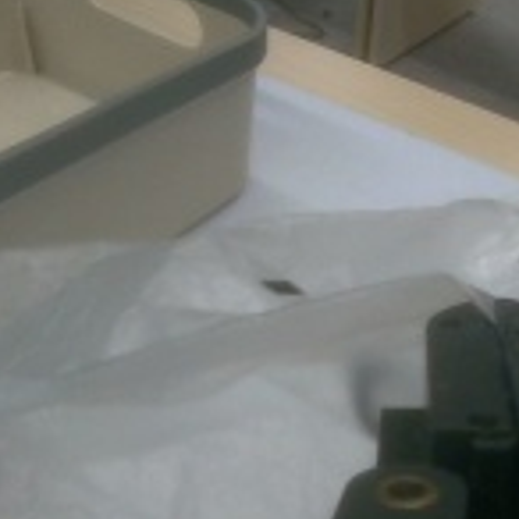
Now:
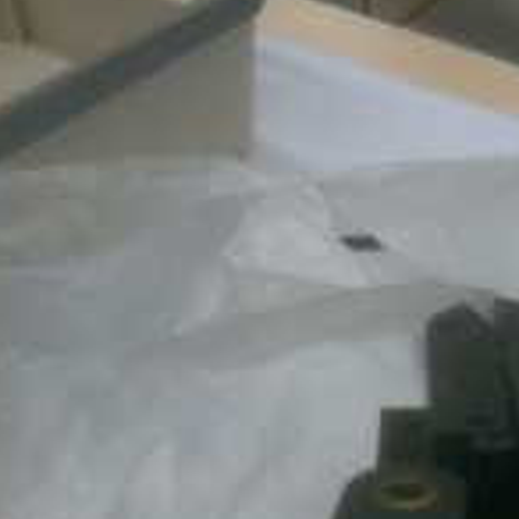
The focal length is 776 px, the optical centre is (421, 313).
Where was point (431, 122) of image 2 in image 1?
[414, 168]
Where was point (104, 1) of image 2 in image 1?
[117, 41]
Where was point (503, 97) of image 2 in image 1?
[484, 146]
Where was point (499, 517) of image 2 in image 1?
on the gripper
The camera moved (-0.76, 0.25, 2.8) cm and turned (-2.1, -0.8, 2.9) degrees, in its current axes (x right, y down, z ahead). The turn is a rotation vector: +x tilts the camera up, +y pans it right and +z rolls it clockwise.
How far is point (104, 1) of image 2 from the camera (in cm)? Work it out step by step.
Same point in image 1: (117, 41)
Lens distortion: small
Corrected for the turn = (117, 41) rotated by (2.1, 0.8, -2.9) degrees = (111, 26)
Shift in y = 26 - 1 = 25 px
Pixels from centre = 26 - 313 = -287 px
Depth = (focal length * move down - pixels from centre * move ahead) / shift = (776 * 0.25 - (-287) * 2.8) / 25 = (194 - (-803.6)) / 25 = 997.6 / 25 = 39.9 cm
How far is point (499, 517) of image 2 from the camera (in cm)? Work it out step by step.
Same point in image 1: it moves with the camera, so can't triangulate
Estimated depth ≈ 8.0 cm
